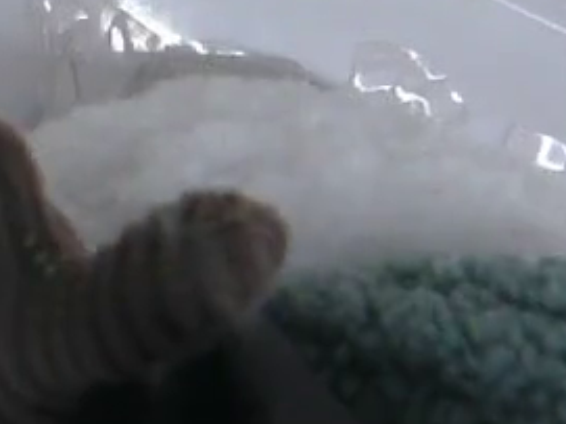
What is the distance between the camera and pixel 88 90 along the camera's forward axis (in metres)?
0.219

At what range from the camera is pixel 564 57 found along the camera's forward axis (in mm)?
247

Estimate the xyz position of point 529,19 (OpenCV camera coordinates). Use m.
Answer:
(0.056, -0.044, 0.242)

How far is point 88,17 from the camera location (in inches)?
8.48

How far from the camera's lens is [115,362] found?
0.094 metres

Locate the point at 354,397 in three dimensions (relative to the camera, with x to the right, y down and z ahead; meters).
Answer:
(0.008, 0.022, 0.127)

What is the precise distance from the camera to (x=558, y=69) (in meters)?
0.247

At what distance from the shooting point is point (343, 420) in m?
0.091

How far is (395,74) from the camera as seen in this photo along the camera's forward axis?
23.6 centimetres

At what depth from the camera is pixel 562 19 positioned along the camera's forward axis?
0.802 feet

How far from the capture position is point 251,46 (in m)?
0.227
